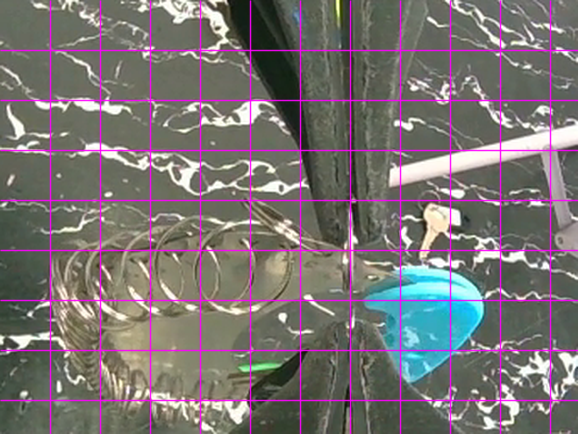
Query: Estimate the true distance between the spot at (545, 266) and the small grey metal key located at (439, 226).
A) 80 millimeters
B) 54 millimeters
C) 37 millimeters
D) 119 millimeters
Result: D
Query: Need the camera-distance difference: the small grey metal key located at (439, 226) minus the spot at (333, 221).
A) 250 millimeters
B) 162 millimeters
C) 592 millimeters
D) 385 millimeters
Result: D
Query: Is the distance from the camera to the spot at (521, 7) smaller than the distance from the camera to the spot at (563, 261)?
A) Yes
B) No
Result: B
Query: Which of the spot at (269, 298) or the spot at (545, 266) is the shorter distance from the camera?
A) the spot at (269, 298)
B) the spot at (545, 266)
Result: A
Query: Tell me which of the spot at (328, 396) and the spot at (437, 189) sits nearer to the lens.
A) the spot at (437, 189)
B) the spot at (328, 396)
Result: B
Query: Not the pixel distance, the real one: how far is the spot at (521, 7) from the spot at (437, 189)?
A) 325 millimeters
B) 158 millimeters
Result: A
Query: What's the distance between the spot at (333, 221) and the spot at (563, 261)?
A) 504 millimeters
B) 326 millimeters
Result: A
